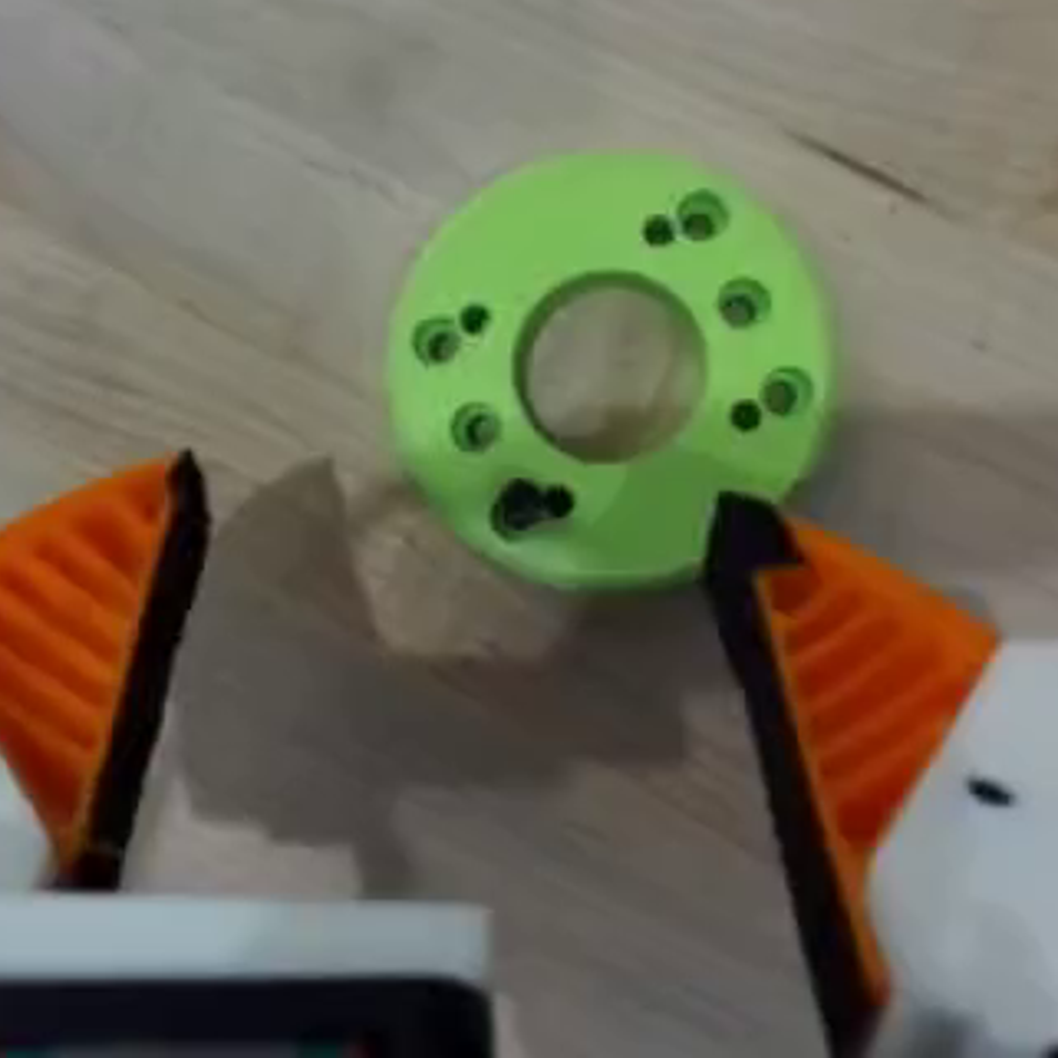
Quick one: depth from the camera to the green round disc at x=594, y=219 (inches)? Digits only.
9

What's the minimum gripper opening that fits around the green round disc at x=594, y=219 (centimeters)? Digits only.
9

